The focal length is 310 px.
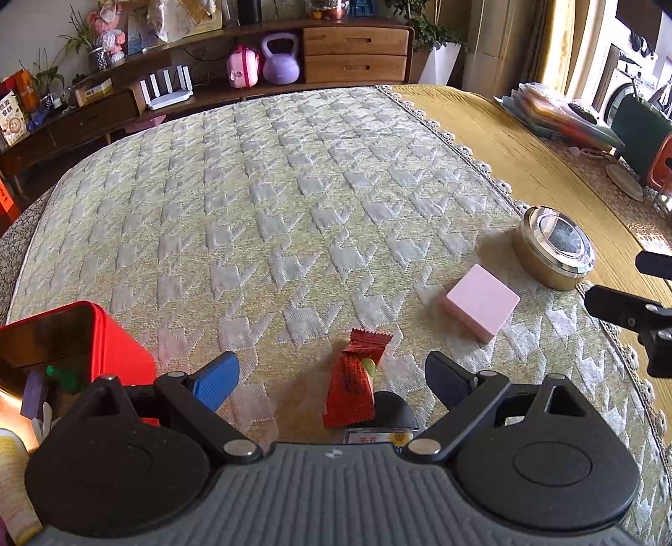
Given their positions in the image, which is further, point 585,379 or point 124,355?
point 585,379

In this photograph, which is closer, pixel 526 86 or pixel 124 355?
pixel 124 355

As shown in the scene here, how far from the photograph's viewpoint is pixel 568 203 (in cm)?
27.2

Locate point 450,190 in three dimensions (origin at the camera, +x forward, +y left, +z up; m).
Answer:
(0.269, -0.109, 0.083)

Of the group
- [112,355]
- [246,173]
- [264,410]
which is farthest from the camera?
[246,173]

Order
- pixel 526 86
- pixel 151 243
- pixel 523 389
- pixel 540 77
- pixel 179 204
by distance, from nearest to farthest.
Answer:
pixel 523 389
pixel 151 243
pixel 179 204
pixel 526 86
pixel 540 77

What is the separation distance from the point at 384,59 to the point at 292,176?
1.345 metres

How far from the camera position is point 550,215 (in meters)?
0.216

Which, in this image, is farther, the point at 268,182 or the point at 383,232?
the point at 268,182

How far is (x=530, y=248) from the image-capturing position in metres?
0.204

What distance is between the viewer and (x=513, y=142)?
345 millimetres

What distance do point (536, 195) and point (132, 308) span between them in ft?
1.263

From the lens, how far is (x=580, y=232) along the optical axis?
0.205m

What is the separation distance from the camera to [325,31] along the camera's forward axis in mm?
1063

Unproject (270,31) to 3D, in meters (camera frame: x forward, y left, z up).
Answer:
(1.080, 0.282, 1.128)

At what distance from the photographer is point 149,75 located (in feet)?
3.690

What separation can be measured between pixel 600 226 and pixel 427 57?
139.8 centimetres

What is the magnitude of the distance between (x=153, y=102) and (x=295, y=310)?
1.620 m

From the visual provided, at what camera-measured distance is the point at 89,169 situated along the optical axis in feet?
0.977

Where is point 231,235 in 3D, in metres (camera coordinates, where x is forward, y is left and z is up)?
(0.233, 0.078, 0.034)

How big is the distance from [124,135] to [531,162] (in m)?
1.877

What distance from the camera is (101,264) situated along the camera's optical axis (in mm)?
218

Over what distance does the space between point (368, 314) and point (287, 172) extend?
164 mm
